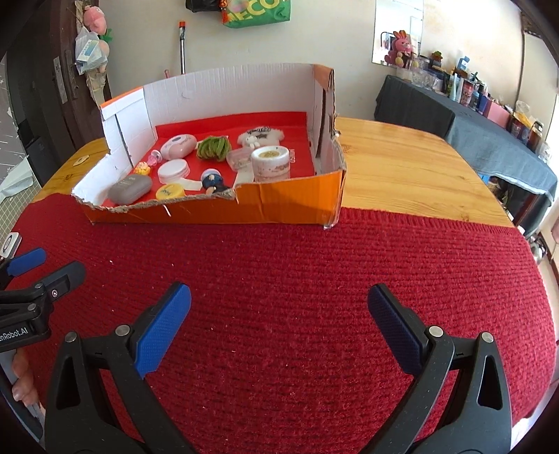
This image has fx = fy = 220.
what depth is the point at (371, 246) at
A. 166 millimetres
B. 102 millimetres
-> A.
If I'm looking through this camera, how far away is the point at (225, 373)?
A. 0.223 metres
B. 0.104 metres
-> B.
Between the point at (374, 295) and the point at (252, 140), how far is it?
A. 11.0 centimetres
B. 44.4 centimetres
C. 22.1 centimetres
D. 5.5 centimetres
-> C.
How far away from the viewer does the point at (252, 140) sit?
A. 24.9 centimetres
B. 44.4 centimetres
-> A.
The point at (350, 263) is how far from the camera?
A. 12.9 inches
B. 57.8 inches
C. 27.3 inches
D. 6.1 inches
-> D.
